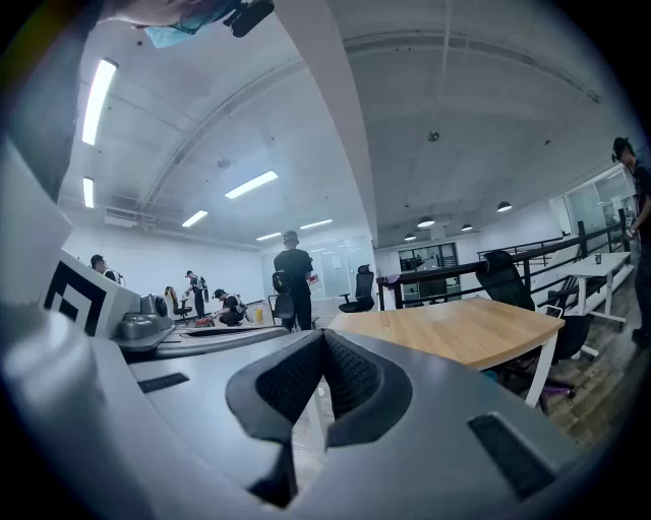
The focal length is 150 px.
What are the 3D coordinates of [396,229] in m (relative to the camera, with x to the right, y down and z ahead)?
(3.035, -1.176, 6.189)

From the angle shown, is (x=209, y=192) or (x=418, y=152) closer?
(x=418, y=152)

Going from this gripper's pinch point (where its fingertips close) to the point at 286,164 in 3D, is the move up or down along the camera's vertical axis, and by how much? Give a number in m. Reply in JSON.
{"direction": "up", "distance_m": 2.074}

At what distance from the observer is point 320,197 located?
14.747 feet

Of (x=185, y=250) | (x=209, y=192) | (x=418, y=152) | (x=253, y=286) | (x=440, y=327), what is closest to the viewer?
(x=440, y=327)

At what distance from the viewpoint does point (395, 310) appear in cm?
113.3

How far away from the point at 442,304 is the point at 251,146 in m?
3.61

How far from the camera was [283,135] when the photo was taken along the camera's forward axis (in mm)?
2263

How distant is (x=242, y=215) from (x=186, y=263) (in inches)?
96.45

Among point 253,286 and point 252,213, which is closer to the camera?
point 252,213

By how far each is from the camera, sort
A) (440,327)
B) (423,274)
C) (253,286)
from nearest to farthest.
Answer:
(440,327)
(423,274)
(253,286)

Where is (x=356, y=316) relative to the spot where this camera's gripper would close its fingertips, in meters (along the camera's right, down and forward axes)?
(0.252, 0.426, 1.049)

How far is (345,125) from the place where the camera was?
0.94m

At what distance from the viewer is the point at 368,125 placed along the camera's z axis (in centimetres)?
205.8

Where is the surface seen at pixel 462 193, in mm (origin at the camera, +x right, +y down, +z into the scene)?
(4585, -2113, 3904)

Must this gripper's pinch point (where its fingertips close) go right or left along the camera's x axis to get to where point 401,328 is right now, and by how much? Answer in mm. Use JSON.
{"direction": "right", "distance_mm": 441}

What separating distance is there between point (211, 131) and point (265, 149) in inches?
41.73

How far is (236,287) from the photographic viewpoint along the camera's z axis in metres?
5.47

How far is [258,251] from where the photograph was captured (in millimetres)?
6675

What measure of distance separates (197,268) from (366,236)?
244.59 inches

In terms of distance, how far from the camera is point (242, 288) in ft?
18.65

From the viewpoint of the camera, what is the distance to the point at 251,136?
6.953 ft

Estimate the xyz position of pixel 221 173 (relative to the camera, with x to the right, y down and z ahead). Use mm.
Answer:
(-2305, -1840, 2749)

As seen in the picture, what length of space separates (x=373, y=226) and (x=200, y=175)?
441.7cm

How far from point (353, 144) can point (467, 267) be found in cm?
147.5

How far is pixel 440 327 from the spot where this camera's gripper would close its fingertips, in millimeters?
896

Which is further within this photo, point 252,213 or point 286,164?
point 252,213
